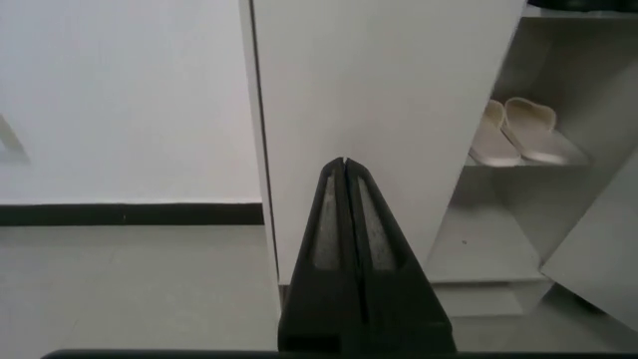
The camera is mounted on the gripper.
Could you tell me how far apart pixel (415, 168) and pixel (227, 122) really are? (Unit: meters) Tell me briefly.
The direct distance between pixel (415, 168) and pixel (227, 122) works out to 0.426 m.
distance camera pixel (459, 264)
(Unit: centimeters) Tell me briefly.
The camera is separated from pixel (459, 264) by 63.9 cm.
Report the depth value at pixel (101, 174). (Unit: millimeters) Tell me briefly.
The estimated depth of pixel (101, 174) from the camera is 766 mm.
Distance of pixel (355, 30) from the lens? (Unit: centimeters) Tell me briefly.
The depth of pixel (355, 30) is 31.1 cm.
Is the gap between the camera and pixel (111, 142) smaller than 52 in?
yes
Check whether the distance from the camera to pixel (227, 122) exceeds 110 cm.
no
